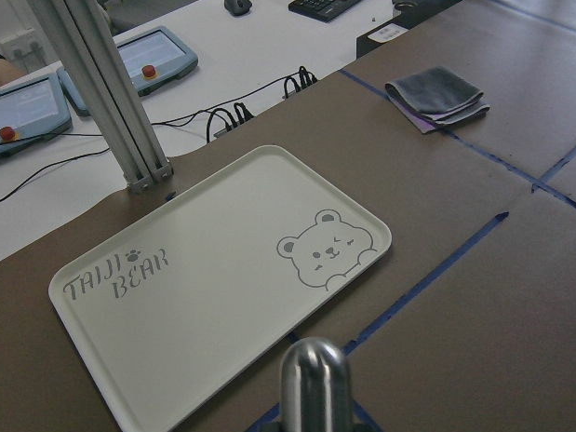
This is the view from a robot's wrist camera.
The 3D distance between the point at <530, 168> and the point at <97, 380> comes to 618 mm.
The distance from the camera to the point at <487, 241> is 540 mm.
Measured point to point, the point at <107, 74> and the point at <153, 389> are 369 mm apart.
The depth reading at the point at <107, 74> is 521 mm.
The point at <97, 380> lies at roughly 471 mm from the camera.
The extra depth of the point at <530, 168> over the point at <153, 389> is 149 mm.
